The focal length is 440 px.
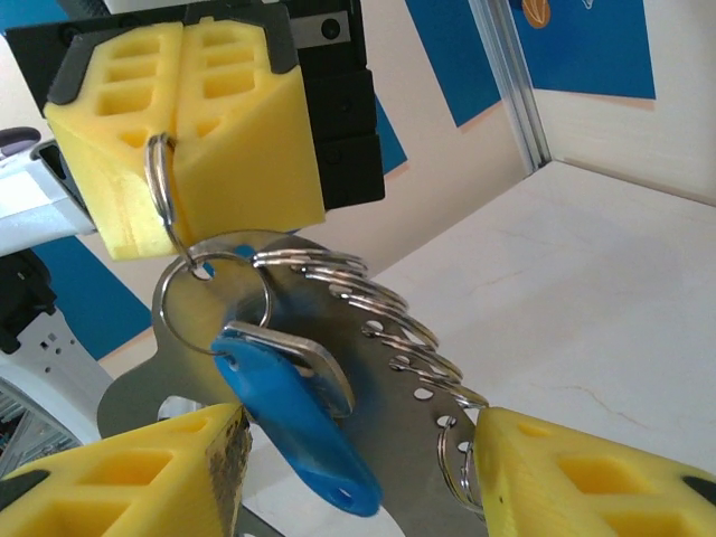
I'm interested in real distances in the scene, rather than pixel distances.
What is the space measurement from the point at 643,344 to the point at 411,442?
0.467 m

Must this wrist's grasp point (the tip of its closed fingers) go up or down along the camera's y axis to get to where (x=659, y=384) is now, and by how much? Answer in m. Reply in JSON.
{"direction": "down", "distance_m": 0.077}

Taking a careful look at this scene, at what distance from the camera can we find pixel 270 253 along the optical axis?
7.6 centimetres

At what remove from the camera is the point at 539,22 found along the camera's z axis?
2.173 feet

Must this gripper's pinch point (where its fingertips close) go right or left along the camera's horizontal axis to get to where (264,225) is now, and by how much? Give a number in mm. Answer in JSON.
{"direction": "left", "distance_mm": 19}

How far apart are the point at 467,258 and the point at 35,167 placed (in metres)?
0.595

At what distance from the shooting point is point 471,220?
0.788 m

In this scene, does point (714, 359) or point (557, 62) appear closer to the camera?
point (714, 359)

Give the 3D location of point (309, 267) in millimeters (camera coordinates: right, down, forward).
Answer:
(-8, 0, 76)

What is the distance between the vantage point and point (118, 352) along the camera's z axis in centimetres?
79.2

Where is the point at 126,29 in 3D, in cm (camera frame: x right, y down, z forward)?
(-5.6, -5.9, 10.7)

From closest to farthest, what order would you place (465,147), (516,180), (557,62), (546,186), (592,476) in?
(592,476) < (557,62) < (546,186) < (465,147) < (516,180)

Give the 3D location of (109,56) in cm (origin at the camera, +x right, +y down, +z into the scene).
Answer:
(-5.4, -4.7, 9.6)

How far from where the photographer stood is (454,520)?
101mm

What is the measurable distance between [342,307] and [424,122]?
0.760 m

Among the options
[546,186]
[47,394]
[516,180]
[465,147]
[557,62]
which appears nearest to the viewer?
[47,394]

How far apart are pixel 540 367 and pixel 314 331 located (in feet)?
1.565

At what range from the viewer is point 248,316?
3.14 inches

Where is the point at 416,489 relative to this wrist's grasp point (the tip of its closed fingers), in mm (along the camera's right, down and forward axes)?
(12, 16, 3)

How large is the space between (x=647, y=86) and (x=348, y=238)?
504 mm

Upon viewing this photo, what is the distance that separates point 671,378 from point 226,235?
484 mm

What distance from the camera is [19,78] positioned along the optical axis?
0.595 meters

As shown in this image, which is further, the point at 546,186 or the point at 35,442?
the point at 35,442

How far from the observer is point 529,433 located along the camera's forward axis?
0.077 m

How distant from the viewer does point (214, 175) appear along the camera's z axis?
72 millimetres

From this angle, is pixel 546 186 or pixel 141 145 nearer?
pixel 141 145

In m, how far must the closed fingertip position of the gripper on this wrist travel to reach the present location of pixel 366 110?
0.101
